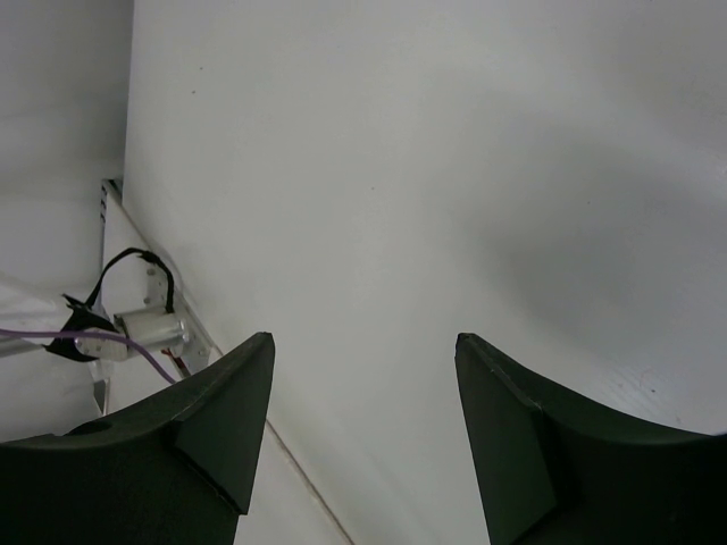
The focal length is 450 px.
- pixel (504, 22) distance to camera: 26.1cm
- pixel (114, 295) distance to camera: 84.9cm
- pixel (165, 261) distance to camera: 67.4cm
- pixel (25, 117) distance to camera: 67.5cm
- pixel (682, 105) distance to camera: 21.0cm
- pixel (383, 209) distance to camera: 35.2cm
